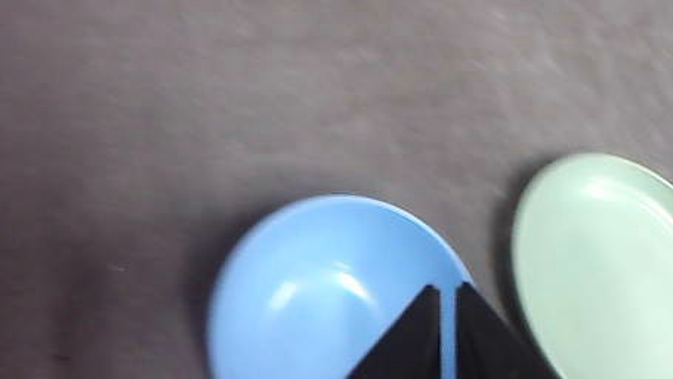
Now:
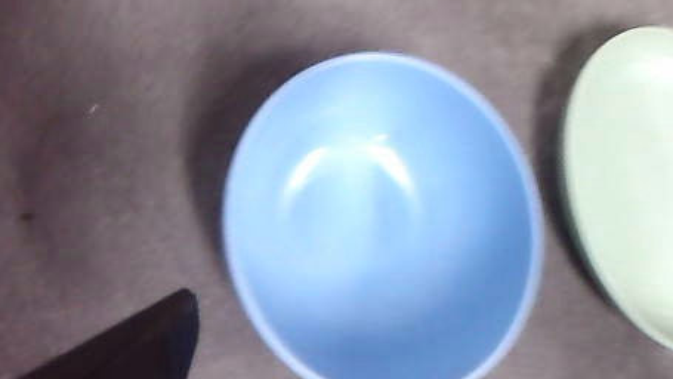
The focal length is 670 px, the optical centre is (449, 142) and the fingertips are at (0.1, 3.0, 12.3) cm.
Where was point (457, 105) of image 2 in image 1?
[411, 234]
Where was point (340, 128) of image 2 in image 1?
[312, 261]
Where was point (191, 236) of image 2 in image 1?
[194, 364]
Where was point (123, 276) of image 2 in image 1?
out of view
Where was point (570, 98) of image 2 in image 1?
[516, 219]
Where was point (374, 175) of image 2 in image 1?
[343, 299]
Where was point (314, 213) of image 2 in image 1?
[292, 334]
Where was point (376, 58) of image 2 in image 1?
[338, 200]
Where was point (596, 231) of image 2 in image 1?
[550, 333]
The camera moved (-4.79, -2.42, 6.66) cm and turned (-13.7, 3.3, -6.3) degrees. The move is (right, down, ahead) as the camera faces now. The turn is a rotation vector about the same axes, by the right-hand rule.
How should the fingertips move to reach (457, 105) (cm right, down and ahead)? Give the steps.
In image 1: (411, 234)
Lens distortion: small
With the camera's turn undone = (411, 234) rotated by (13.7, -3.3, 6.3) degrees = (371, 66)
Shift in x = 371 - 457 = -86 px
Pixels from centre = 371 - 449 = -78 px
Depth = (focal length × move right - pixels from centre × move ahead) / shift = (670 × (-4.79) - (-78) × 6.66) / (-86) = (-3209.3 - (-519.48)) / (-86) = -2689.82 / (-86) = 31.3 cm
Right of the camera = (x - centre x) × depth / focal length = (457 - 449) × 31.3 / 670 = 0.4 cm
Down from the camera = (y - centre y) × depth / focal length = (105 - 142) × 31.3 / 670 = -1.7 cm
From the fingertips = (right, down, depth) - fingertips = (0.4, -1.7, 31.3) - (0.1, 3.0, 12.3) = (0.3, -4.7, 19.0) cm
Between the fingers? no
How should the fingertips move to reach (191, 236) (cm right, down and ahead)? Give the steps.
In image 1: (194, 364)
Lens distortion: small
With the camera's turn undone = (194, 364) rotated by (13.7, -3.3, 6.3) degrees = (147, 169)
Shift in y = 169 - 236 = -67 px
Pixels from centre = 169 - 142 = 27 px
Depth = (focal length × move down - pixels from centre × move ahead) / shift = (670 × (-2.42) - 27 × 6.66) / (-67) = (-1621.4 - 179.82) / (-67) = -1801.22 / (-67) = 26.9 cm
Right of the camera = (x - centre x) × depth / focal length = (191 - 449) × 26.9 / 670 = -10.4 cm
Down from the camera = (y - centre y) × depth / focal length = (236 - 142) × 26.9 / 670 = 3.8 cm
From the fingertips = (right, down, depth) - fingertips = (-10.4, 3.8, 26.9) - (0.1, 3.0, 12.3) = (-10.5, 0.8, 14.6) cm
Between the fingers? no
